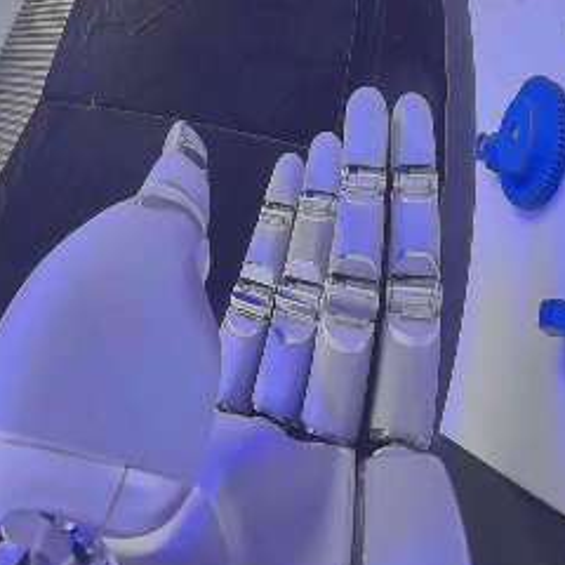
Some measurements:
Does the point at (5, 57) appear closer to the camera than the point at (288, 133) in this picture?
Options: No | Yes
No
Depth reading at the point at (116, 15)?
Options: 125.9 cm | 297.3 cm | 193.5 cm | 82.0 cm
82.0 cm
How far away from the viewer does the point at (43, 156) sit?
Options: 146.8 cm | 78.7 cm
78.7 cm
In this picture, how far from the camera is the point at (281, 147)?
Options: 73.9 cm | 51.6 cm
73.9 cm
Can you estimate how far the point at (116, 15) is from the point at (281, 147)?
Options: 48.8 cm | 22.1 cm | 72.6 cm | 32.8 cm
72.6 cm
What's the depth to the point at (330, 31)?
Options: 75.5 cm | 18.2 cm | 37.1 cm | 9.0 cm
75.5 cm
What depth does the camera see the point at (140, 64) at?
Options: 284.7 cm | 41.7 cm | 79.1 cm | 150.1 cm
79.1 cm
